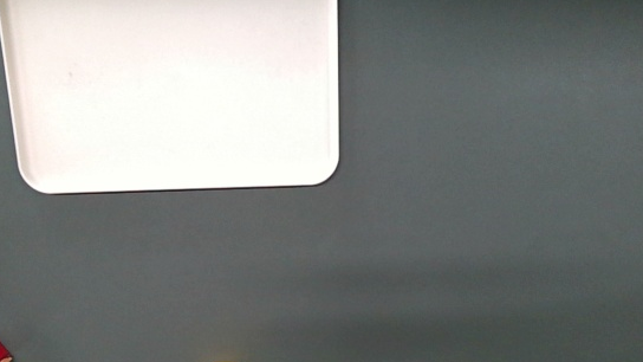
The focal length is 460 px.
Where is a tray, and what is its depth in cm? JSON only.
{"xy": [164, 70], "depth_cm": 52.6}
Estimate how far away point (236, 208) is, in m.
0.558
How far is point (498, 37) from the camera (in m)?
0.517
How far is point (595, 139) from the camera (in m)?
0.539
